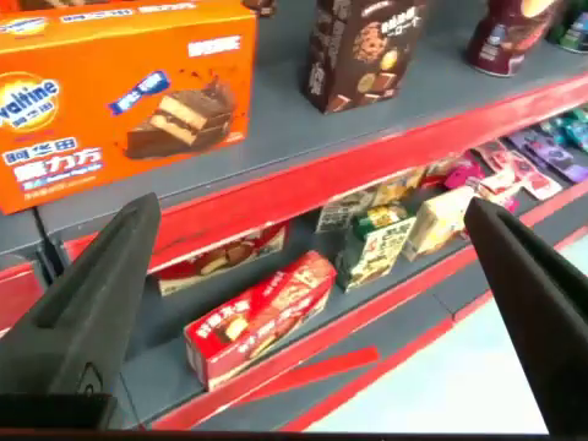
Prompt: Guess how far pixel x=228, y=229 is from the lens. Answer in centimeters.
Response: 29.5

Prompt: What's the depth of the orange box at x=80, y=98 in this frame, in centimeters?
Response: 21.7

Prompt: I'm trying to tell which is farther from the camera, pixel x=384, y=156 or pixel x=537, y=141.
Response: pixel x=537, y=141

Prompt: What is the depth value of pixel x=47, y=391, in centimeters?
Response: 6.2

